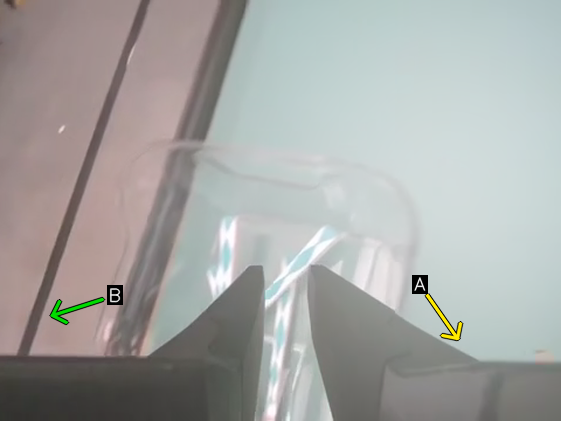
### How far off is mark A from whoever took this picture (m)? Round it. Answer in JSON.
{"answer_m": 0.23}

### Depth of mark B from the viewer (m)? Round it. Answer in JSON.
{"answer_m": 1.49}

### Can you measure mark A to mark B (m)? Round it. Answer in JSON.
{"answer_m": 1.69}

